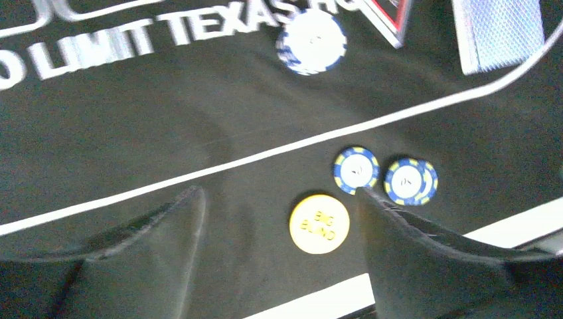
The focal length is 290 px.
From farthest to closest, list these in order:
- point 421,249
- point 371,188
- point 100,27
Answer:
1. point 371,188
2. point 100,27
3. point 421,249

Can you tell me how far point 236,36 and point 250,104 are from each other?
0.051 m

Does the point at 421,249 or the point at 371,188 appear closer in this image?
the point at 421,249

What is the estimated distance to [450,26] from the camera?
247 millimetres

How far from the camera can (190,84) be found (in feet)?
0.692

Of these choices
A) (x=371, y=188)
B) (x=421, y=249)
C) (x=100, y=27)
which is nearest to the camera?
(x=421, y=249)

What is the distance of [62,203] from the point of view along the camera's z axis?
204 mm

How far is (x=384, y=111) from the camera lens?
9.58 inches

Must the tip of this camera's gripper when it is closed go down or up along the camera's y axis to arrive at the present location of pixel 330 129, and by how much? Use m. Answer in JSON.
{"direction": "up", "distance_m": 0.043}

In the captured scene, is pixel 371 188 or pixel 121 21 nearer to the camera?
pixel 121 21

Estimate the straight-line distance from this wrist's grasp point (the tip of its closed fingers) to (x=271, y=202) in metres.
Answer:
0.086

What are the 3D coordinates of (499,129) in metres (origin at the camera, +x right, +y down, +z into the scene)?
(0.205, -0.029, 0.269)

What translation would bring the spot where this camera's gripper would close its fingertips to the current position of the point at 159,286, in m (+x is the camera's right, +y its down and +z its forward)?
(-0.039, 0.024, -0.055)

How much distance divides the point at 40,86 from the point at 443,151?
321 millimetres

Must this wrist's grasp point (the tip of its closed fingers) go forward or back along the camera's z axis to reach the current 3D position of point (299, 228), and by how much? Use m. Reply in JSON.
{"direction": "forward", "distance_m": 0.086}

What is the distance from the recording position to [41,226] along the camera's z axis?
203 millimetres

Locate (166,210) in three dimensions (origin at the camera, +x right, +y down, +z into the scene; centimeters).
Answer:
(-4.5, 1.9, 11.0)

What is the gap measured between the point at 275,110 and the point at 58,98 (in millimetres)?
152

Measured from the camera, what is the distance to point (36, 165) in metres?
0.198

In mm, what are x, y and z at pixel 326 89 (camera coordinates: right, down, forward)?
(35, -57, 231)

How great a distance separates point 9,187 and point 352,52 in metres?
0.270

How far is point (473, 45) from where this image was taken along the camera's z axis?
0.776ft

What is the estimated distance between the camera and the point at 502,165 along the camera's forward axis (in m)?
0.275

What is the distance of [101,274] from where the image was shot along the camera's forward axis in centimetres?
6.5

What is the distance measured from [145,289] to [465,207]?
28.5 cm

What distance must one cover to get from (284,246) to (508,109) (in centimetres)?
24.7
